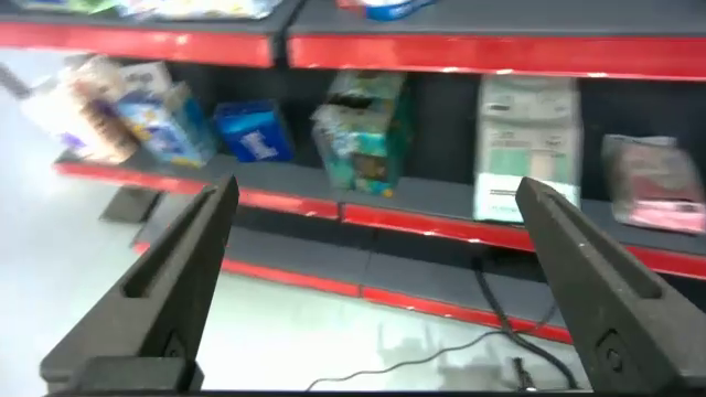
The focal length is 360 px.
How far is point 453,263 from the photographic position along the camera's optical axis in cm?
103.4

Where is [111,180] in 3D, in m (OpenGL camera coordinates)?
(-0.659, 0.066, -0.974)

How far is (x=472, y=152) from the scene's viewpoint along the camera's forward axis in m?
0.791

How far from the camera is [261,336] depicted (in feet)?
3.724

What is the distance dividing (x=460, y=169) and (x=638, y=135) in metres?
0.358

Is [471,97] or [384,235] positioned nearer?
[471,97]

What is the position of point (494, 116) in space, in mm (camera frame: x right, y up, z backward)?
(269, 169, -694)

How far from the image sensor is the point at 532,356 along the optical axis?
1.003 metres

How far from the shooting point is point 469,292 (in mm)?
992

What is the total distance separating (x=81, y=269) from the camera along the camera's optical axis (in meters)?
1.398

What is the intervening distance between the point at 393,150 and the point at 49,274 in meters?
1.504

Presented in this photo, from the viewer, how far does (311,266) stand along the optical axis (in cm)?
108.5

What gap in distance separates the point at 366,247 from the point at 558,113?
0.616 m

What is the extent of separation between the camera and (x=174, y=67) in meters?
0.810

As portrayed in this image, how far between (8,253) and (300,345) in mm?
1338

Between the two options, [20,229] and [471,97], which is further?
[20,229]

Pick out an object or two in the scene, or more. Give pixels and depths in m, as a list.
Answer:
- floor (330, 342): 1.097 m

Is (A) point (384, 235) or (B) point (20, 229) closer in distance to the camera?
(A) point (384, 235)
